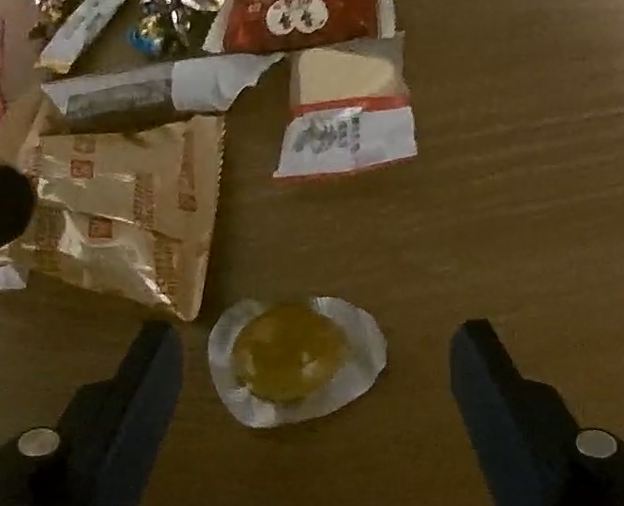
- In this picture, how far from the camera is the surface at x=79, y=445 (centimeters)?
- Estimated at 7.8 cm.
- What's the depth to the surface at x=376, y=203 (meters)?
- I'd say 0.169 m.
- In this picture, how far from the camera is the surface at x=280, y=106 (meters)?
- The depth is 0.190 m.
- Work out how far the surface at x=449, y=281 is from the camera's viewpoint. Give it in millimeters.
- Approximately 155 mm.
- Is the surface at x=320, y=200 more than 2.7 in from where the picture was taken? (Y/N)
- Y.
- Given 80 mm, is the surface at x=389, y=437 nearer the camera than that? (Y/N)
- N.
